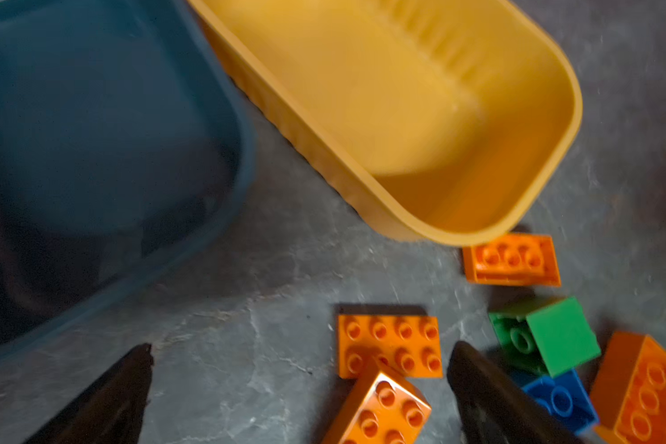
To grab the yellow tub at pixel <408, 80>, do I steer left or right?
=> right
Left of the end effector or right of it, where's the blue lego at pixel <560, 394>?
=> right
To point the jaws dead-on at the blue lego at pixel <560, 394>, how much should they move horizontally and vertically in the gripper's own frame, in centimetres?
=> right by 15.8, down by 9.7
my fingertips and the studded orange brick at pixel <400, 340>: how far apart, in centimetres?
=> 11.5
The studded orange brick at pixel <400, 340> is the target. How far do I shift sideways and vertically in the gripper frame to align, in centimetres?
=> right by 6.2, down by 7.2
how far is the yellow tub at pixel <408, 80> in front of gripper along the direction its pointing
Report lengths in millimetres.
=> 196
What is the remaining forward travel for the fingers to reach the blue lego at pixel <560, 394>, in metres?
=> 0.046
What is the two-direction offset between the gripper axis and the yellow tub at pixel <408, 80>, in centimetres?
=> right by 9.2, up by 5.1
